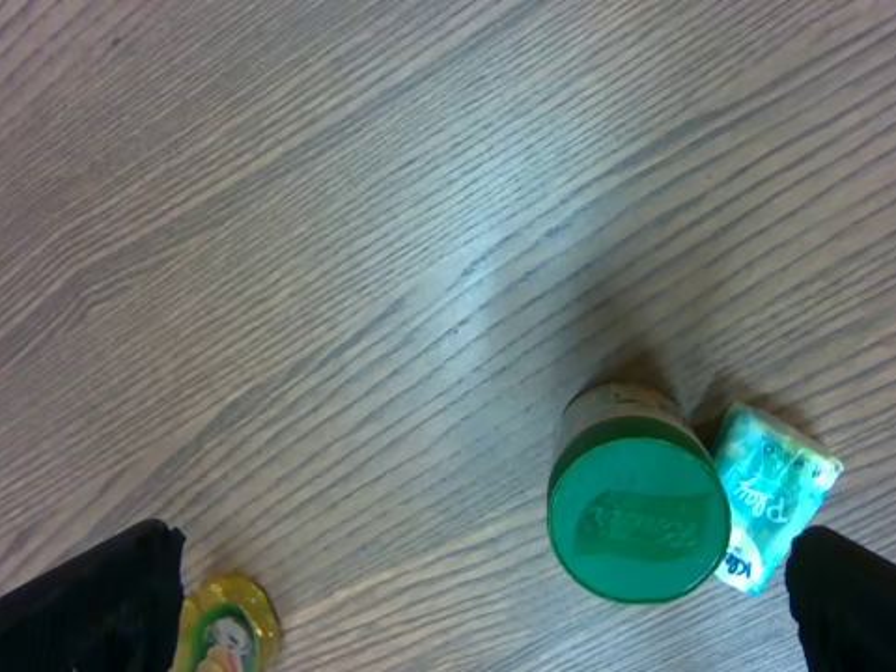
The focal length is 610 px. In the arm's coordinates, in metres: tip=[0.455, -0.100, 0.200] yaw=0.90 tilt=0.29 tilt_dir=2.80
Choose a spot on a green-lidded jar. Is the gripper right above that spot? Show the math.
Green-lidded jar: at (637, 495)
Where the gripper would land: (542, 340)
Error right in the picture ≈ 0.037 m
Error up in the picture ≈ -0.041 m
Picture right, in the arm's axes = (cos(yaw), sin(yaw)) = (cos(0.90), sin(0.90)) = (0.622, 0.783)
Picture up, in the arm's axes = (-sin(yaw), cos(yaw)) = (-0.783, 0.622)
Move = error right × picture right + error up × picture up = 0.037 × (0.622, 0.783) + (-0.041) × (-0.783, 0.622) = (0.055, 0.003) m
Goal = tip + move = (0.455, -0.100) + (0.055, 0.003) = (0.510, -0.097) m
Distance to move = √(0.055² + 0.003²) = 0.055 m
Lined up (within 0.02 m)? 0.055 ≥ 0.02, so no
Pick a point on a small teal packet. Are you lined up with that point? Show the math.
Small teal packet: at (777, 473)
Where the gripper would land: (542, 340)
Error right in the picture ≈ 0.105 m
Error up in the picture ≈ -0.052 m
Picture right, in the arm's axes = (cos(yaw), sin(yaw)) = (cos(0.90), sin(0.90)) = (0.622, 0.783)
Picture up, in the arm's axes = (-sin(yaw), cos(yaw)) = (-0.783, 0.622)
Move = error right × picture right + error up × picture up = 0.105 × (0.622, 0.783) + (-0.052) × (-0.783, 0.622) = (0.106, 0.050) m
Goal = tip + move = (0.455, -0.100) + (0.106, 0.050) = (0.561, -0.050) m
Distance to move = √(0.106² + 0.050²) = 0.117 m
Lined up (within 0.02 m)? 0.117 ≥ 0.02, so no
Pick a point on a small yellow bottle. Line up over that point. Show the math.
Small yellow bottle: at (230, 633)
Where the gripper would land: (542, 340)
Error right in the picture ≈ -0.158 m
Error up in the picture ≈ -0.153 m
Picture right, in the arm's axes = (cos(yaw), sin(yaw)) = (cos(0.90), sin(0.90)) = (0.622, 0.783)
Picture up, in the arm's axes = (-sin(yaw), cos(yaw)) = (-0.783, 0.622)
Move = error right × picture right + error up × picture up = -0.158 × (0.622, 0.783) + (-0.153) × (-0.783, 0.622) = (0.022, -0.219) m
Goal = tip + move = (0.455, -0.100) + (0.022, -0.219) = (0.477, -0.319) m
Distance to move = √(0.022² + (-0.219)²) = 0.220 m
Lined up to begin with (within 0.02 m)? 0.220 ≥ 0.02, so no
